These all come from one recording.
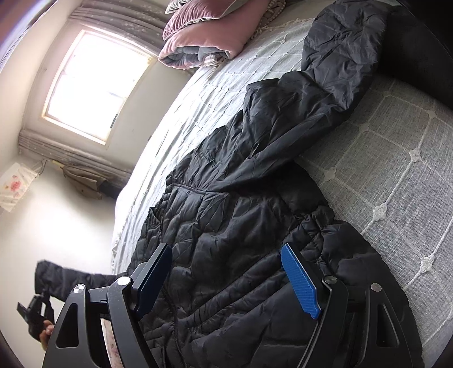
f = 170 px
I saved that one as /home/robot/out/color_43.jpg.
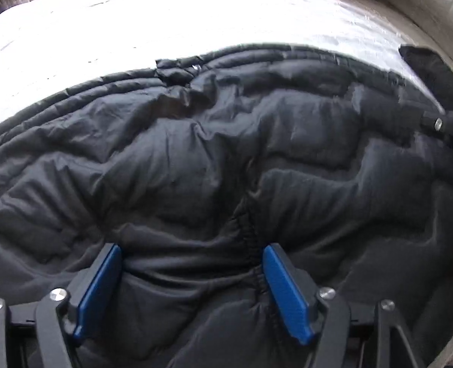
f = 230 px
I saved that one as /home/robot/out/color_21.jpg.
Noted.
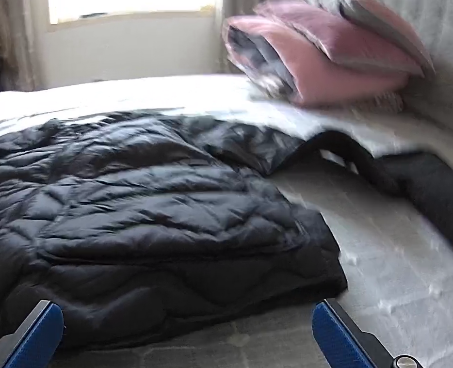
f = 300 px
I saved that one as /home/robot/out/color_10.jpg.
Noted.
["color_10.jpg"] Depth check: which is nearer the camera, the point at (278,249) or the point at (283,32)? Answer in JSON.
{"value": "point at (278,249)"}
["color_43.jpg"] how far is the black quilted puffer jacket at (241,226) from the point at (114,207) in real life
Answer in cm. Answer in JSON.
{"value_cm": 250.7}
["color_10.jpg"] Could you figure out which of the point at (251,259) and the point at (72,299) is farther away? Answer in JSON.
{"value": "point at (251,259)"}
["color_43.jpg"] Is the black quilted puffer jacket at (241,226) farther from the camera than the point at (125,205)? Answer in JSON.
{"value": false}
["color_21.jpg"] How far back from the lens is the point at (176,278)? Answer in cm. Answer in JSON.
{"value_cm": 10.5}
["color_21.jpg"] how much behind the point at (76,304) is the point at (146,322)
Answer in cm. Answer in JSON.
{"value_cm": 3.4}
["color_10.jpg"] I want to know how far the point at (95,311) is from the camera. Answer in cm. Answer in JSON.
{"value_cm": 15.9}
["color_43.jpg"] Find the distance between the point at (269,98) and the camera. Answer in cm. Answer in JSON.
{"value_cm": 22.4}
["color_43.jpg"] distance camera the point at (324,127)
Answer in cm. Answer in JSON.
{"value_cm": 15.7}
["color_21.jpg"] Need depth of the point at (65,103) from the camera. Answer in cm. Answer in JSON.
{"value_cm": 15.6}
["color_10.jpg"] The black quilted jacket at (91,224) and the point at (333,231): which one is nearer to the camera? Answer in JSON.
{"value": "black quilted jacket at (91,224)"}
